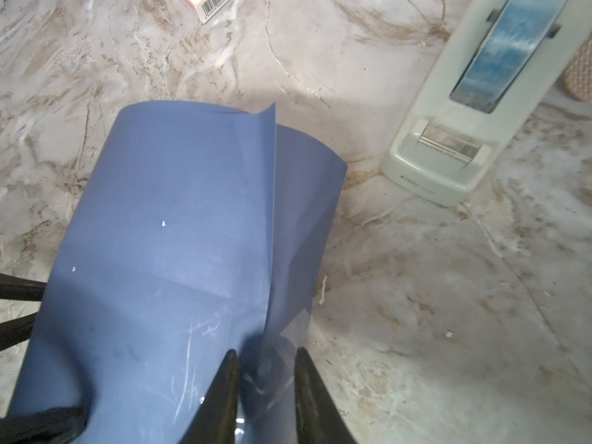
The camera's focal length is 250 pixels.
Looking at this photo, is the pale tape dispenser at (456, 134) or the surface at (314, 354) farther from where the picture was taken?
the surface at (314, 354)
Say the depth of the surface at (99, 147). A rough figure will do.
approximately 23 cm
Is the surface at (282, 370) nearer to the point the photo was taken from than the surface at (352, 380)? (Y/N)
Y
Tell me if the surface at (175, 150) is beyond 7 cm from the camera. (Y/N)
Y
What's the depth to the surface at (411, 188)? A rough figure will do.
approximately 17 cm
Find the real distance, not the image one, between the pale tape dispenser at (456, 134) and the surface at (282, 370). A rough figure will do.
approximately 14 cm
